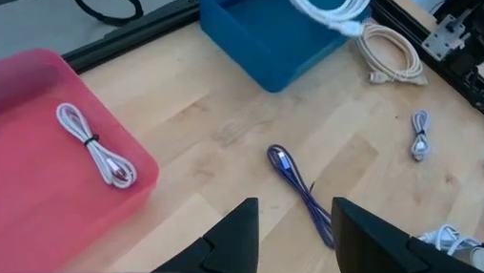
> Along the approach axis, how far is the pink tray at [15, 170] ahead of the jaws? Use a full sentence.
The approach depth from the fingertips to the pink tray at [15, 170] is about 188 mm.
> What's the left-right separation from the fingertips to the pink tray at [15, 170]? Use a full sentence.
The lateral shift required before the jaws line up with the pink tray at [15, 170] is 264 mm to the left.
